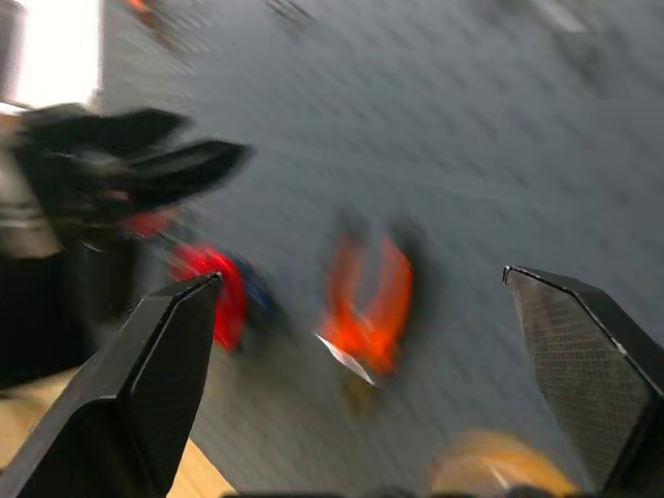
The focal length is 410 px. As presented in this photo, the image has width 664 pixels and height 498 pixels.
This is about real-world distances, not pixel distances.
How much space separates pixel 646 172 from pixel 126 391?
217 millimetres

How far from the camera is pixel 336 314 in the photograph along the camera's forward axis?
31.1cm

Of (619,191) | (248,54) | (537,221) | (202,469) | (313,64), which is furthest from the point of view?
(202,469)

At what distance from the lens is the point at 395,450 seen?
290 mm

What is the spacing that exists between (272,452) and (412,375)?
20.1cm

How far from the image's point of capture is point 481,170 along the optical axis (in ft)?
0.749

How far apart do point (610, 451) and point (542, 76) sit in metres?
0.193

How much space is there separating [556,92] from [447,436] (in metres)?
0.208

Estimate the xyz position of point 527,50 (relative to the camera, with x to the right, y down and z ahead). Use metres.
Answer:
(0.103, -0.103, 0.207)

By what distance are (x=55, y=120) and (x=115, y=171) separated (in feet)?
0.112

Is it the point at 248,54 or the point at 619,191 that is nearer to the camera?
the point at 619,191

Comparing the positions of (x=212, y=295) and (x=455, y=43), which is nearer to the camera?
(x=212, y=295)

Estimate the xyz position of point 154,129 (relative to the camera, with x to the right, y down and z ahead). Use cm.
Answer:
(-10.1, -7.2, 23.9)

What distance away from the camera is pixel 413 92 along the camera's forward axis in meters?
0.251

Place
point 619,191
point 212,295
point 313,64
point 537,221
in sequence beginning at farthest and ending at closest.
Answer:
point 313,64 → point 537,221 → point 619,191 → point 212,295

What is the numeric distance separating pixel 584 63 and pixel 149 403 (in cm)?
22.7

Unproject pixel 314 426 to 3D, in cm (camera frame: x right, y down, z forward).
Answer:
(-0.9, 14.8, 34.6)

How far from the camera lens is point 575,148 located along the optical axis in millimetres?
197

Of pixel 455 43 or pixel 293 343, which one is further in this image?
pixel 293 343

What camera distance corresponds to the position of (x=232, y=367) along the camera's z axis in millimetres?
427

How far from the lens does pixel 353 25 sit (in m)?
0.274

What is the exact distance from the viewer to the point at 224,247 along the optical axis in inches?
16.10

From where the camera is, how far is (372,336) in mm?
288
